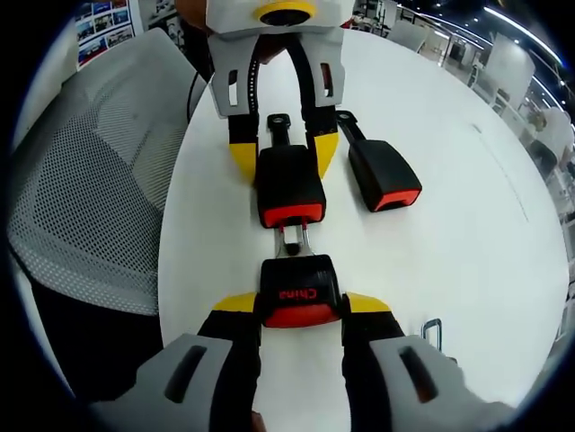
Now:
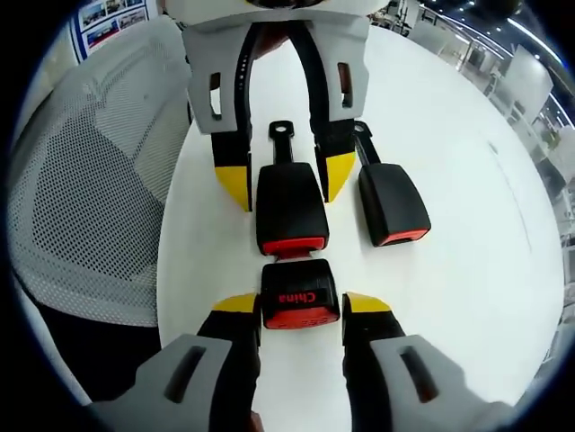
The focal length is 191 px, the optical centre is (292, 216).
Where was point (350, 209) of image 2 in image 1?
[344, 181]
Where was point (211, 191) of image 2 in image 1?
[213, 176]
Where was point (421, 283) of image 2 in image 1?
[423, 245]
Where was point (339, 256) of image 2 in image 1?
[338, 221]
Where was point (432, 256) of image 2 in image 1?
[429, 220]
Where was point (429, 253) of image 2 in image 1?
[425, 217]
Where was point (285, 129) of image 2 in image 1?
[282, 120]
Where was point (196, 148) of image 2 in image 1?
[196, 143]
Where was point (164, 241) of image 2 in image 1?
[168, 225]
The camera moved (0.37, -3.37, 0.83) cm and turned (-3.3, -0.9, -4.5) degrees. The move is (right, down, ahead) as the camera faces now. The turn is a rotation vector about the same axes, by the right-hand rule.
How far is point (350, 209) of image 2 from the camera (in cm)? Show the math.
In image 1: (344, 181)
Lens distortion: small
Corrected for the turn = (344, 181) rotated by (3.3, 0.9, 4.5) degrees = (351, 174)
Shift in y = 174 - 209 = -35 px
Pixels from centre = 174 - 216 = -42 px
Depth = (focal length * move down - pixels from centre * move ahead) / shift = (191 * (-3.37) - (-42) * 0.83) / (-35) = (-643.67 - (-34.86)) / (-35) = -608.81 / (-35) = 17.4 cm
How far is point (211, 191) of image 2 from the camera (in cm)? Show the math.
In image 1: (213, 176)
Lens distortion: too large to triangulate
Estimated depth: about 17.5 cm
